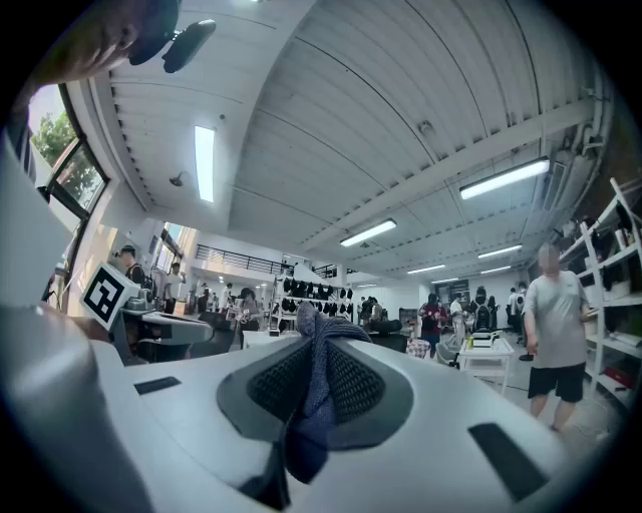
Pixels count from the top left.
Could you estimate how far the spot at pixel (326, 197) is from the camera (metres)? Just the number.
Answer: 2.35
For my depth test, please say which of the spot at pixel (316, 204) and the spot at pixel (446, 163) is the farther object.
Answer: spot at pixel (316, 204)
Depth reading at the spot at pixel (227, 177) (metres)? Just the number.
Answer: 1.74
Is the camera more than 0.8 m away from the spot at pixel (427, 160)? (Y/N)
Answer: Y
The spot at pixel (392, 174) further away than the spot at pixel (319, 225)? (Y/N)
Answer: N
